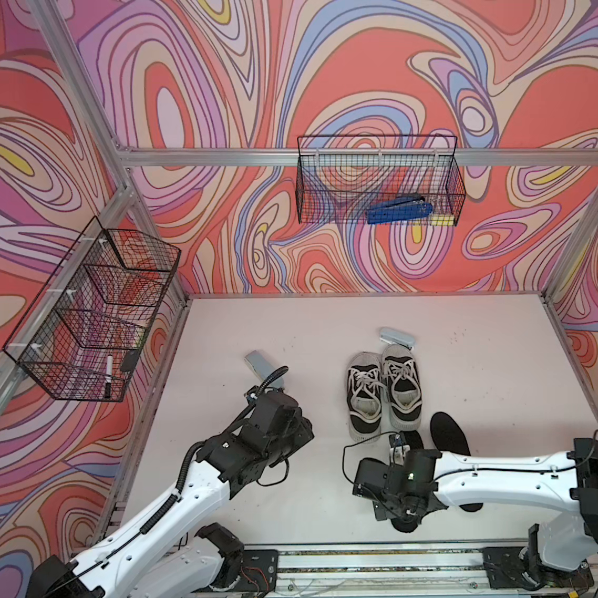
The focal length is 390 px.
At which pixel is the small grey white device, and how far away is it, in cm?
(404, 339), 106.2 cm
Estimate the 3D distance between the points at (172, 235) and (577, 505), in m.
1.10
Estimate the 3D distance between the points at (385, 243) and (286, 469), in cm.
70.5
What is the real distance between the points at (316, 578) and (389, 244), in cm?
85.0
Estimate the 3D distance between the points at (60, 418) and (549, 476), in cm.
85.5
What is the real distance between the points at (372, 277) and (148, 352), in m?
0.69
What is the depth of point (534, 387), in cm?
100.7
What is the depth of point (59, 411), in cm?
75.2
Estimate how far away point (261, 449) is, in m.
0.59
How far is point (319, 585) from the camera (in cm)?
74.0
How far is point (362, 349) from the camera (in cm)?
109.3
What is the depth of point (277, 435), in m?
0.62
